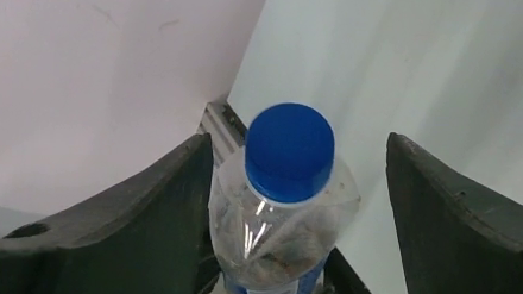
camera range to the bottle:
6 in
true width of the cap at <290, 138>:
1 in
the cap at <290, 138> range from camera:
6 in
